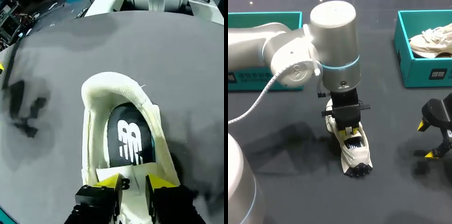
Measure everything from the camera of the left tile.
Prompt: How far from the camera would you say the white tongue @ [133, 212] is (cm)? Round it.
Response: Depth: 10 cm.

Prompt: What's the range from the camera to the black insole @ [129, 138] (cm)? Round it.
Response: Roughly 16 cm from the viewpoint.

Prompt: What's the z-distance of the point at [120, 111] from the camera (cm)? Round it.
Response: The depth is 17 cm.

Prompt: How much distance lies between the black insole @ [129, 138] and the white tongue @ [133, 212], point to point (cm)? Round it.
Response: The distance is about 9 cm.

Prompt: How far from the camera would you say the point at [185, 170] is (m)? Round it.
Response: Somewhere near 0.16 m.

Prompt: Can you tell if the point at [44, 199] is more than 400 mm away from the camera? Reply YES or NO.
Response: NO.

